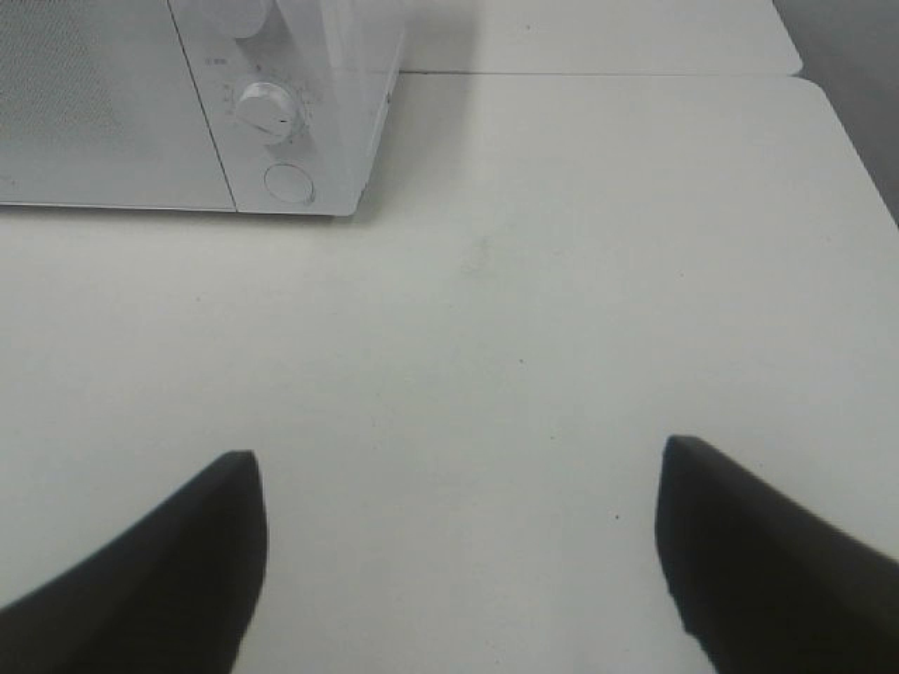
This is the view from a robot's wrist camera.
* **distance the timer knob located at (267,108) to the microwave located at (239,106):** 2 cm
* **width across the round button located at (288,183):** 4 cm
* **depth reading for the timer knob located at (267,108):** 44 cm
